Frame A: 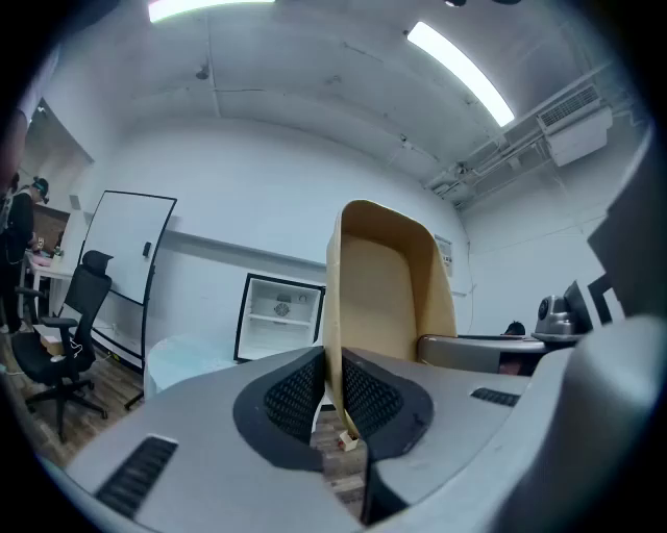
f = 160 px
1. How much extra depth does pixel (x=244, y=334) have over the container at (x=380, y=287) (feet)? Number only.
1.9
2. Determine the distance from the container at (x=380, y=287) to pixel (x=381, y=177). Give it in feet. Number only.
7.1
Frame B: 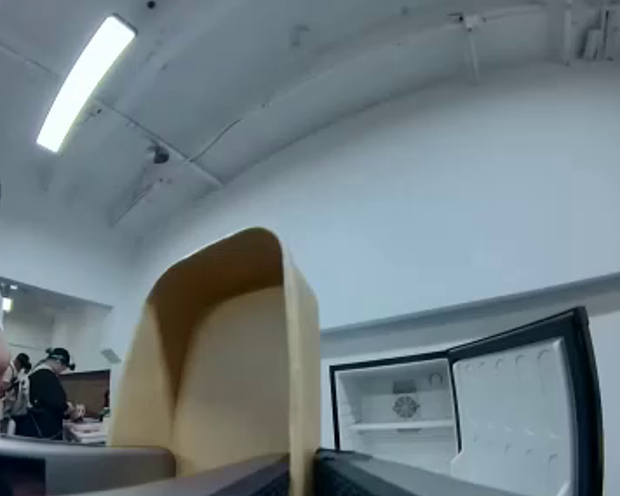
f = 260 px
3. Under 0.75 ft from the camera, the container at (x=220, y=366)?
yes
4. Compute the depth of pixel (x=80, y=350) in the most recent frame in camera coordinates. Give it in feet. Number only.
10.5
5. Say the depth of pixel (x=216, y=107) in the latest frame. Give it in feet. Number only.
6.6
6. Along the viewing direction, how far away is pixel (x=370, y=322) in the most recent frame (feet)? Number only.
4.4
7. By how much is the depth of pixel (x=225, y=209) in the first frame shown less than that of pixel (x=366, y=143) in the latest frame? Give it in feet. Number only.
2.3
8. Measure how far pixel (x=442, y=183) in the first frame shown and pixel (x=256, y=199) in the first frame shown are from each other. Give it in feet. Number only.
8.3
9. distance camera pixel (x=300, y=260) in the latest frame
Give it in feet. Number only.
5.7
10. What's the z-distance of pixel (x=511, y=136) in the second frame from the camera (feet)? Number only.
4.5
